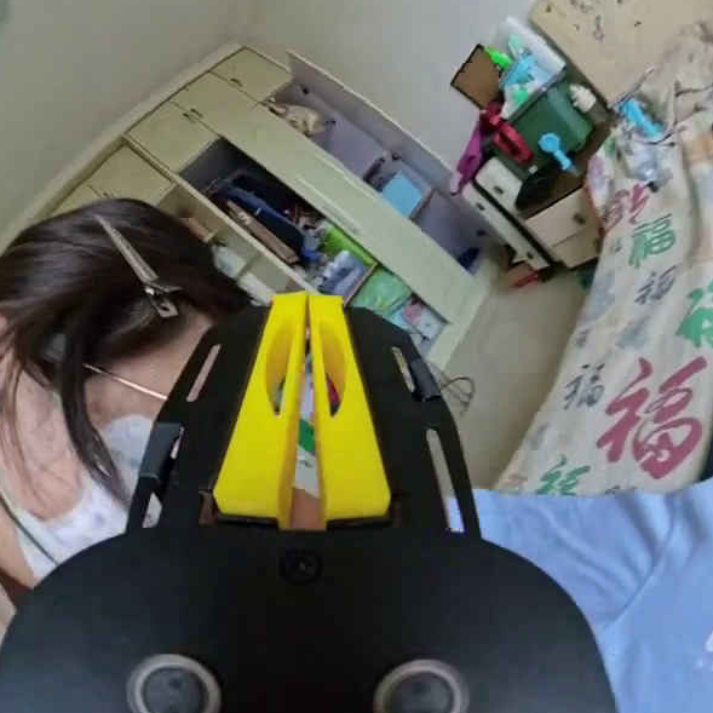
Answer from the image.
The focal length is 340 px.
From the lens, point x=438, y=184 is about 9.2 feet away.
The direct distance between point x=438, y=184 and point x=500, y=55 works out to 4.6 feet.
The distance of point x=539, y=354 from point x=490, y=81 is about 5.8 feet.
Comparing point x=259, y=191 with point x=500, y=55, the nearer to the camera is point x=500, y=55.
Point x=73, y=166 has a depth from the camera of 6.3 feet.
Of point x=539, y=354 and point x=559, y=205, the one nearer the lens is point x=559, y=205.
